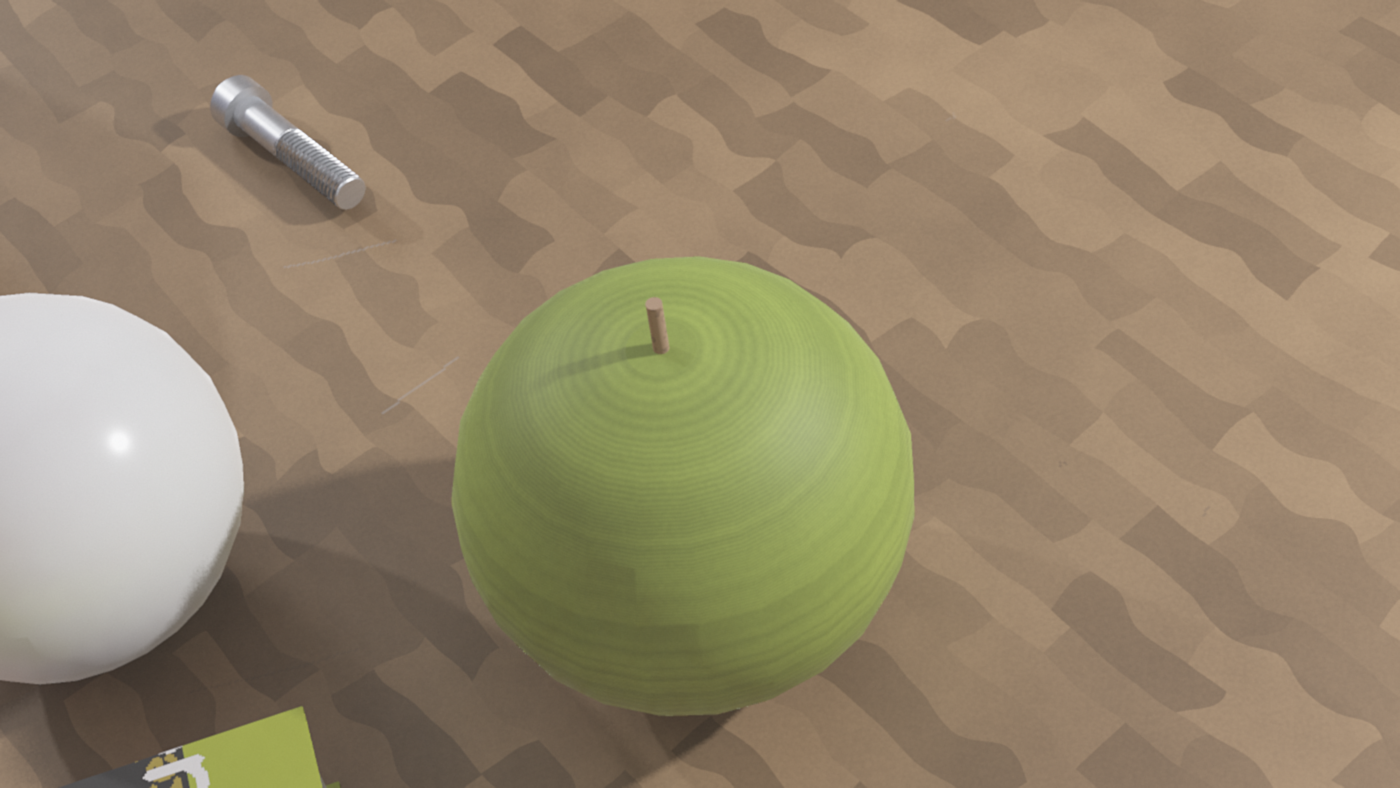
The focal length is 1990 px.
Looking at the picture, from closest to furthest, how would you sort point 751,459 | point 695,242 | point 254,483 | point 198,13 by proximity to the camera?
point 751,459, point 254,483, point 695,242, point 198,13

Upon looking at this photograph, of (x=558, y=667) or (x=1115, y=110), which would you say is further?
(x=1115, y=110)

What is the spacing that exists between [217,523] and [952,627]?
127 mm

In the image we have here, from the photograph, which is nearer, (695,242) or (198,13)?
(695,242)

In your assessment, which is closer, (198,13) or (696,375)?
(696,375)

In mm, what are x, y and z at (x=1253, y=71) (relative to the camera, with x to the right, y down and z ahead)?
(119, -69, 427)

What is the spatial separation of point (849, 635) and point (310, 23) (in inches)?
8.96

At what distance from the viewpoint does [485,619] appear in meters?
0.357

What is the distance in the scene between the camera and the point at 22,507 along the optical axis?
0.310m

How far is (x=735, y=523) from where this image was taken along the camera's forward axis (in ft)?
0.958

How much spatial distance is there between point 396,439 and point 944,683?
11.7 cm

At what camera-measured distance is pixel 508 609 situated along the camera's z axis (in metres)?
0.310

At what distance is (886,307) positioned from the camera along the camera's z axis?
0.395 metres

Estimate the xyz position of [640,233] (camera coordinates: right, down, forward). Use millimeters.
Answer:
(-12, -33, 414)

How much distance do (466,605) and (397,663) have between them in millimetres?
16

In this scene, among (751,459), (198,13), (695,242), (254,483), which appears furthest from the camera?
(198,13)

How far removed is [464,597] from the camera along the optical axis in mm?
361

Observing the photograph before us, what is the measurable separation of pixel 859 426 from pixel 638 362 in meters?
0.035

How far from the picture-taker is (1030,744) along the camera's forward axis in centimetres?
33.2

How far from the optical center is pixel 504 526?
0.303 metres

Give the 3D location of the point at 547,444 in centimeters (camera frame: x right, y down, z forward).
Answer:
(-2.3, 0.8, 29.9)

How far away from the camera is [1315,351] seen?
0.378 m

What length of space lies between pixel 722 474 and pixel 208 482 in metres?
0.093
